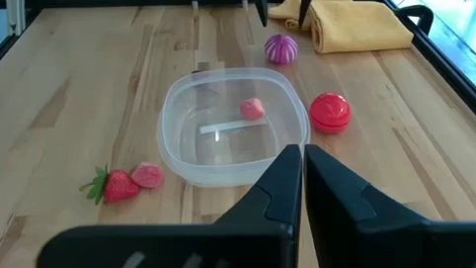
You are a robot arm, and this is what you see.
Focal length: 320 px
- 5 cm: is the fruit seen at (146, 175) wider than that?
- No.
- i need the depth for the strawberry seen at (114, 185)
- 33.3 cm.
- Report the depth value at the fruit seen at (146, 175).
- 35.4 cm.
